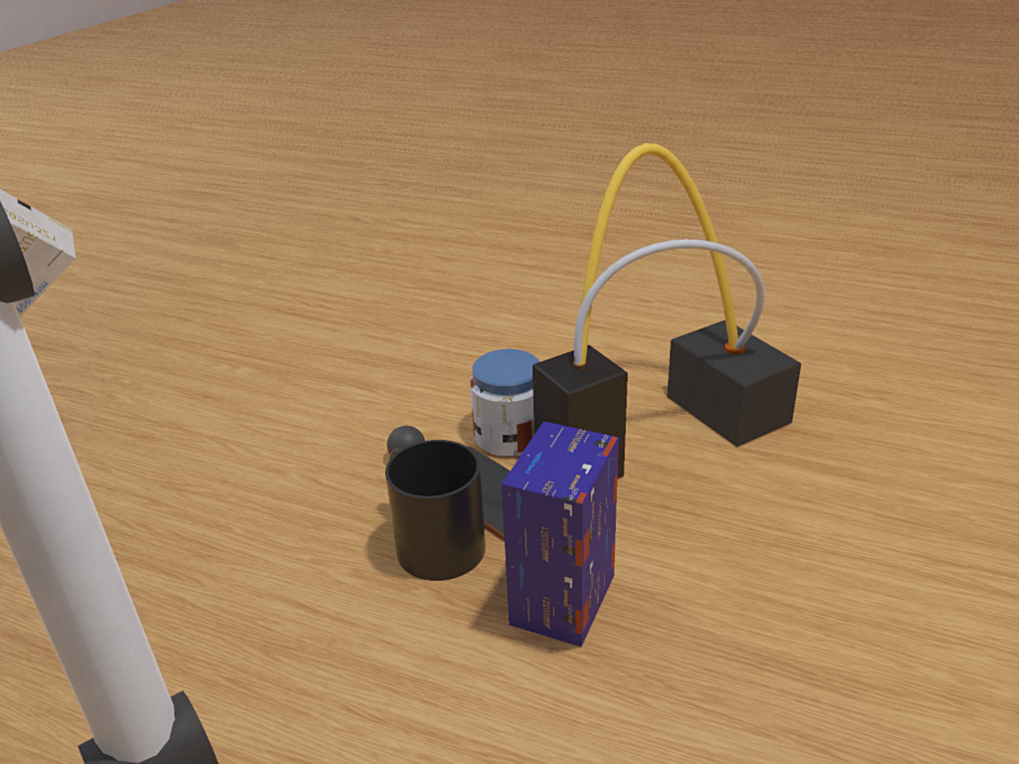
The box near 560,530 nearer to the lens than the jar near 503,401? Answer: yes
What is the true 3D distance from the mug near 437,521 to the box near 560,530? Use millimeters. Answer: about 144 millimetres
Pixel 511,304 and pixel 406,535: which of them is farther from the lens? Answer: pixel 511,304
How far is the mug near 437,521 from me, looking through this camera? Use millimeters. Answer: about 823 millimetres
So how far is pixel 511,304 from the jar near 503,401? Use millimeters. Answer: about 375 millimetres
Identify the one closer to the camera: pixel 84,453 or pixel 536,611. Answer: pixel 536,611
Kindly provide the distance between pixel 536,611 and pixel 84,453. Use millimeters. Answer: about 593 millimetres
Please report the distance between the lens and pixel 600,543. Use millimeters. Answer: about 782 millimetres
